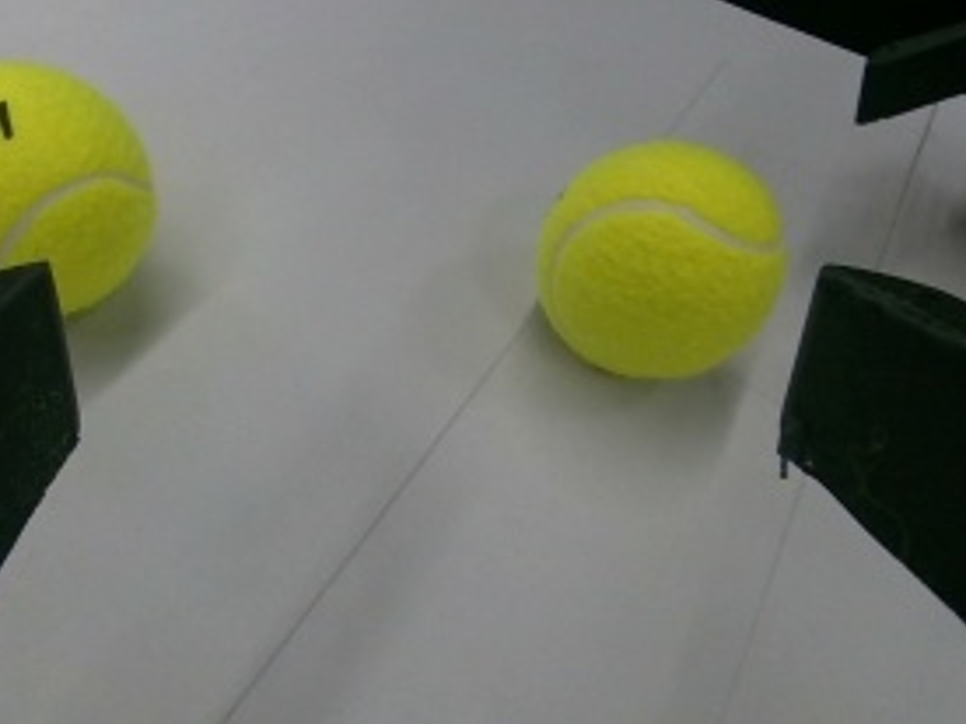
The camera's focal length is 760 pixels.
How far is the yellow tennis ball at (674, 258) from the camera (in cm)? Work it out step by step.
True span ≈ 6.2 cm
Opposite edges: (540, 258), (785, 258)
Span in the image = 785 - 540 = 245 px
Distance from the camera = focal length · true span / span in the image = 760 · 6.2 / 245 = 19.2 cm
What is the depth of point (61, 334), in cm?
9.1
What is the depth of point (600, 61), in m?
0.348
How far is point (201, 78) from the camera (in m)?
0.296
